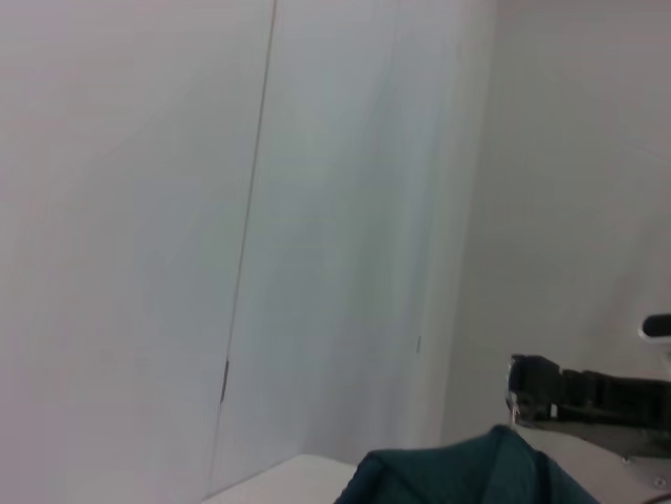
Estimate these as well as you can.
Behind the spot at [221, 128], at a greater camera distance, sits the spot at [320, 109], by 18.9 centimetres.
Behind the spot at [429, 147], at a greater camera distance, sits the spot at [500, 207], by 42.1 centimetres.
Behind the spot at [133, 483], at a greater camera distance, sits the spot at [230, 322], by 10.7 centimetres.
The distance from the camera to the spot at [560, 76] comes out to 164.9 centimetres.
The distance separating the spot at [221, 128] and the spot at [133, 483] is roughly 33.1 centimetres.
